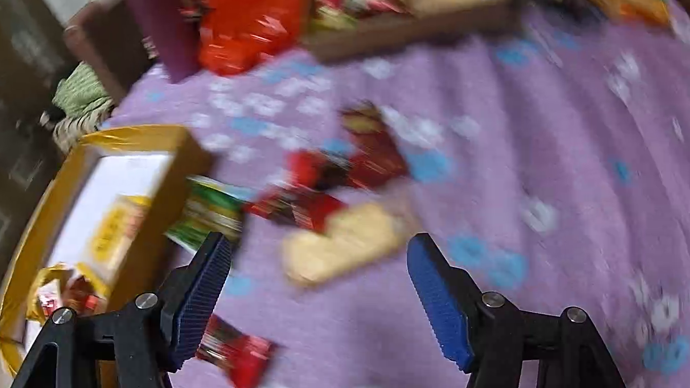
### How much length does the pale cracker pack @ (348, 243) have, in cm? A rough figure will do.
That's around 9 centimetres.

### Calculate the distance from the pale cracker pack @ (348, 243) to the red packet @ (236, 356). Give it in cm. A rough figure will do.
Estimated: 10 centimetres.

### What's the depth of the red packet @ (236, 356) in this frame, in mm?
Roughly 153 millimetres from the viewpoint.

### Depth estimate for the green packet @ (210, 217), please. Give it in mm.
About 216 millimetres.

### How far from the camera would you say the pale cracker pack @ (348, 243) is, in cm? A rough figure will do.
Its depth is about 18 centimetres.

